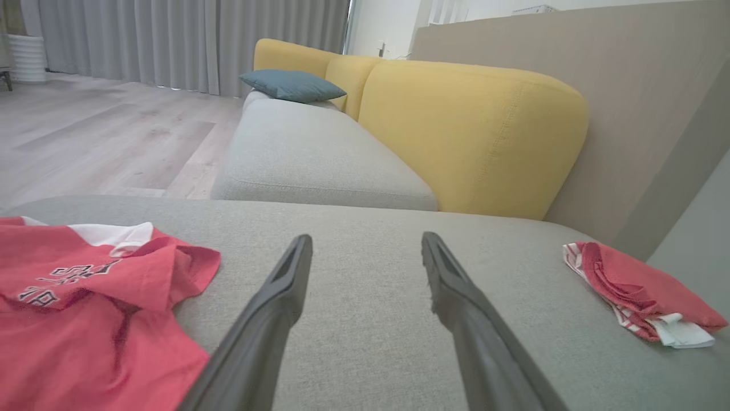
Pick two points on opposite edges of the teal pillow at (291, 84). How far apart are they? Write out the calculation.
True size ≈ 64.6 cm
Edges: (240, 76), (346, 94)
Apparent size = √((346 - 240)² + (94 - 76)²) = 108 px
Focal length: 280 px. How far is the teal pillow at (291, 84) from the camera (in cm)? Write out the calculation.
Distance from the camera = focal length · true size / apparent size = 280 · 64.6 / 108 = 167.5 cm
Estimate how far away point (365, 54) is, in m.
2.56
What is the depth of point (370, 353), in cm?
23.4
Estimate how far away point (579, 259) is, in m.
0.43
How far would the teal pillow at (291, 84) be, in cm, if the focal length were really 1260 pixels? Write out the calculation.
Distance from the camera = focal length · true size / apparent size = 1260 · 64.6 / 108 = 753.7 cm
